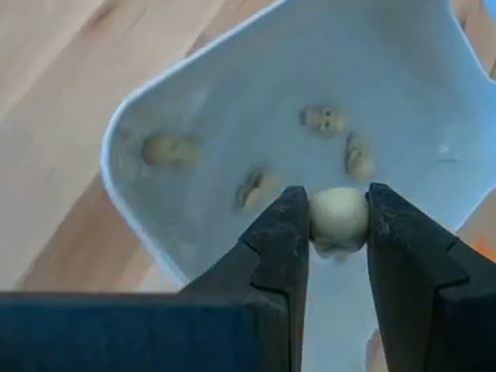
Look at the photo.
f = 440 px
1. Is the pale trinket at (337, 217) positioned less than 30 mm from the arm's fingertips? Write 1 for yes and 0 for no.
1
